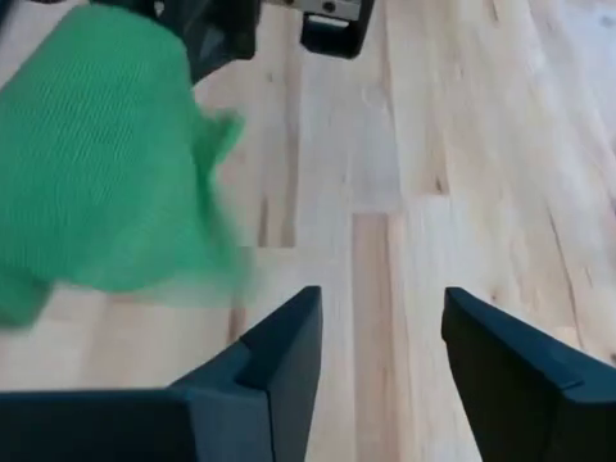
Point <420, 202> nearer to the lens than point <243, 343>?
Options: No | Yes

No

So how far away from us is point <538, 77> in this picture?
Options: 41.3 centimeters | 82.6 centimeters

41.3 centimeters

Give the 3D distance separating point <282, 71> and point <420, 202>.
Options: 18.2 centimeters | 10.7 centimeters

18.2 centimeters

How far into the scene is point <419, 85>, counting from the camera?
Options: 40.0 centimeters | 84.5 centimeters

40.0 centimeters

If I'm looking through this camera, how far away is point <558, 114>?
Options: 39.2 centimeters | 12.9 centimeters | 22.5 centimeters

39.2 centimeters

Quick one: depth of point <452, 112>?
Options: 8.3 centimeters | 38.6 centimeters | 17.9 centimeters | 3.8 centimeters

38.6 centimeters

